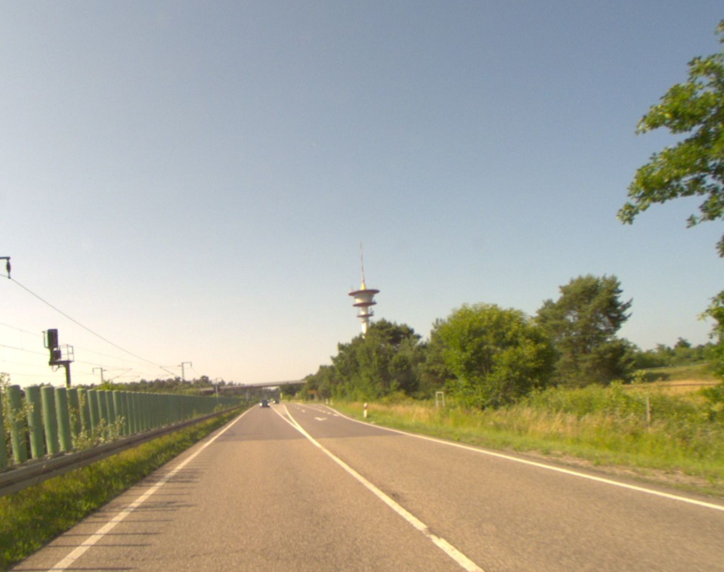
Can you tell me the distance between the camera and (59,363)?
3244cm

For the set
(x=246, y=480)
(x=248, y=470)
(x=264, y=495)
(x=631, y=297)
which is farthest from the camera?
(x=631, y=297)

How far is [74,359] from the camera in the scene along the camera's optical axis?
3335cm

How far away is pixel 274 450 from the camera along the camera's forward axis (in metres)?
14.9

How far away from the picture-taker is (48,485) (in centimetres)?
720

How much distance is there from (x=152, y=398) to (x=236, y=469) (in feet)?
22.7

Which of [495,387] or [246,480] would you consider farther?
[495,387]

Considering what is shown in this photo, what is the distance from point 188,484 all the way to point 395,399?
34.3 m

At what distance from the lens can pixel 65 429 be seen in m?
9.04

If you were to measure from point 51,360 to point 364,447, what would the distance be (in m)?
26.8

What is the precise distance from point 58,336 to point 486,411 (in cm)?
2700

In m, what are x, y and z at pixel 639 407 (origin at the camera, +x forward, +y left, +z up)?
(16.92, -7.74, -3.63)

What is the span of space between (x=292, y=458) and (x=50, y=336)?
26.8 metres

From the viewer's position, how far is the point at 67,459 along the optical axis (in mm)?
8980

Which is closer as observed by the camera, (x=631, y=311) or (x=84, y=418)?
(x=84, y=418)

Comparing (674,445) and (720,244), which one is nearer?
(720,244)

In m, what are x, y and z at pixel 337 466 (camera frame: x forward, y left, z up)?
(11.29, 0.53, -3.85)

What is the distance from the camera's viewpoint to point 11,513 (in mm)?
6241

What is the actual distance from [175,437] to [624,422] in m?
15.3

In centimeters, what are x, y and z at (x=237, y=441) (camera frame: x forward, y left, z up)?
(1958, 475, -583)

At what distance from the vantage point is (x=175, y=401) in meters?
21.4

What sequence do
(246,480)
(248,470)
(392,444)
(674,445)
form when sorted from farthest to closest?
1. (392,444)
2. (674,445)
3. (248,470)
4. (246,480)

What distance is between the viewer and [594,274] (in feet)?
289
